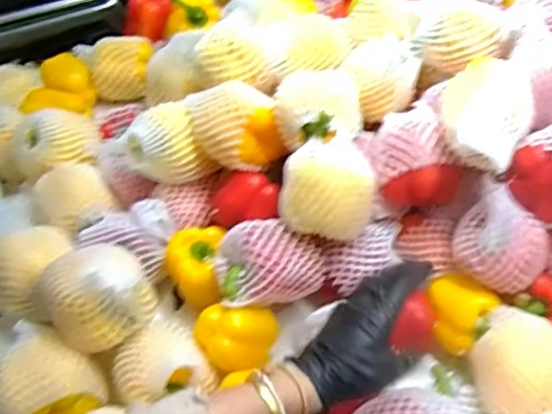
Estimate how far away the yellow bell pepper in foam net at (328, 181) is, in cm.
62.0
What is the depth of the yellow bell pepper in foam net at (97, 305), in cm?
59.7
